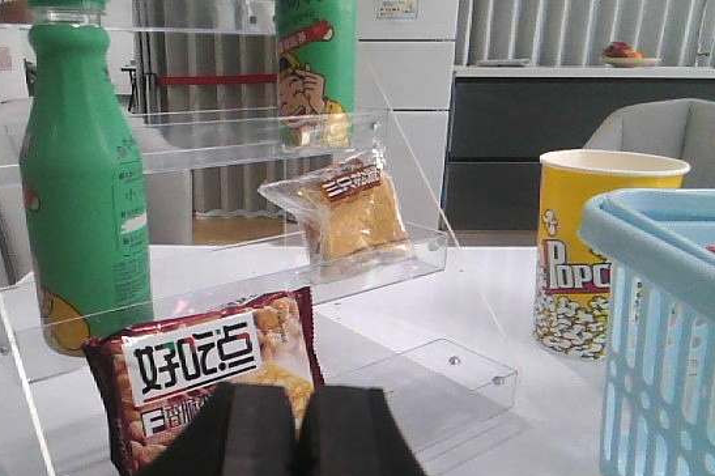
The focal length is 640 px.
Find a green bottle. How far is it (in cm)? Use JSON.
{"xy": [84, 196], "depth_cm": 34.2}
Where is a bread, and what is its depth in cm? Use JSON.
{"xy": [354, 216], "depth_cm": 48.7}
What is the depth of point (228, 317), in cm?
37.0
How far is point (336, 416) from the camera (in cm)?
10.0
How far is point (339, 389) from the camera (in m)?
0.110
